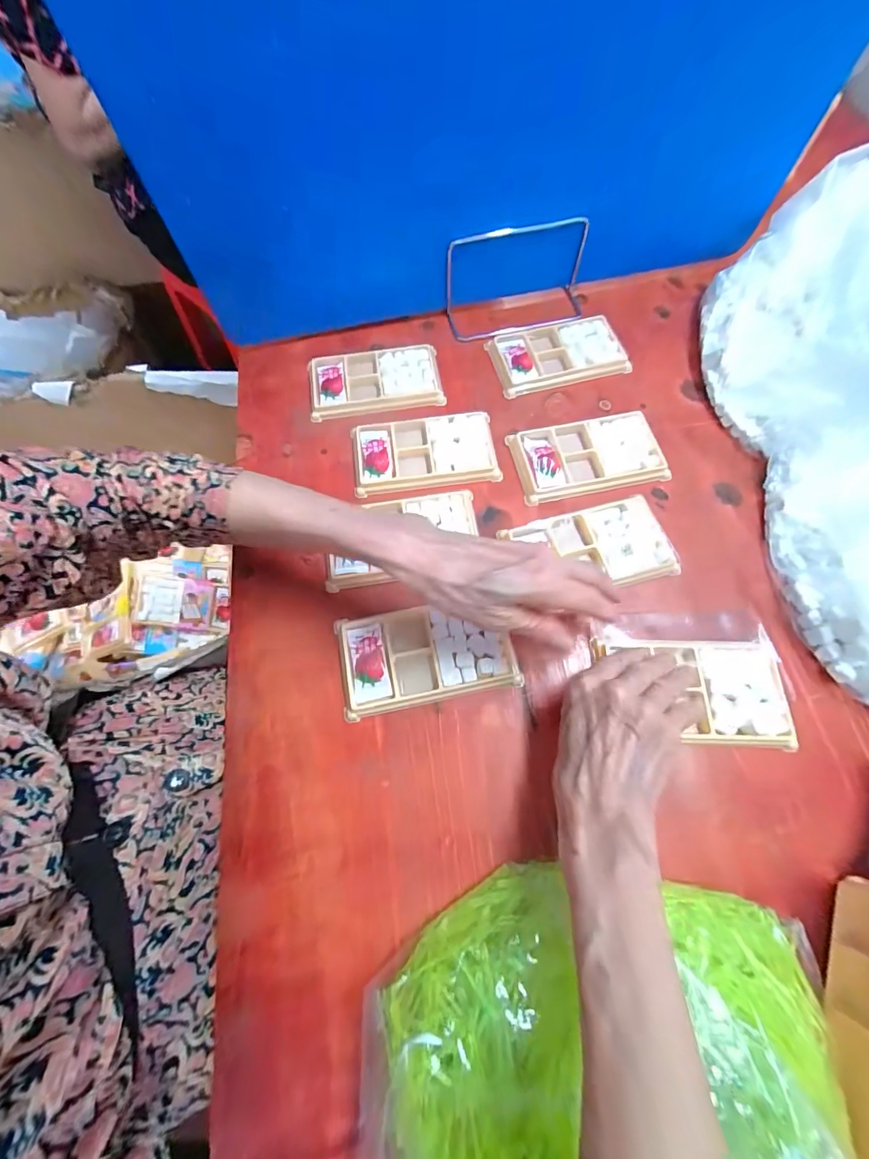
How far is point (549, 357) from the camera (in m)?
0.442
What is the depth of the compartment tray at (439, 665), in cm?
33.4
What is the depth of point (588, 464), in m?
0.393
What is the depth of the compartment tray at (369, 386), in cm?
43.7
